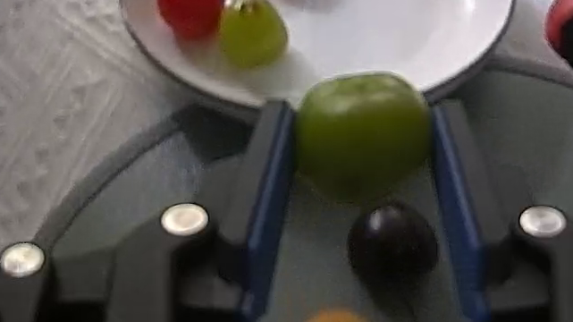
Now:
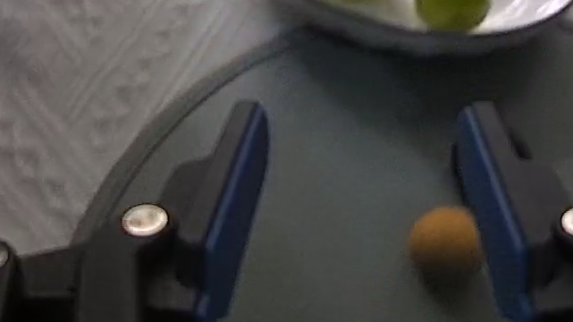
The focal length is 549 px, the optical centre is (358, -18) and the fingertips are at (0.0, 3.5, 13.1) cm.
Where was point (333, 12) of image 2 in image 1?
[213, 90]
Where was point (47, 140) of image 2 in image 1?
out of view
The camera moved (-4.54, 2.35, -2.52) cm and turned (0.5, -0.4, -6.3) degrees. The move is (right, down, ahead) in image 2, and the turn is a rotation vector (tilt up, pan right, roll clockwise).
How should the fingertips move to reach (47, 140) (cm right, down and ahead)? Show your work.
Same point in image 1: out of view, so can't triangulate
Estimated depth ≈ 17.7 cm
Right of the camera ≈ -11.7 cm
Down from the camera ≈ 6.0 cm
From the fingertips = (right, down, depth) - fingertips = (-11.7, 6.0, 17.7) - (0.0, 3.5, 13.1) = (-11.7, 2.5, 4.6) cm
Would the fingertips close on that exact spot? no
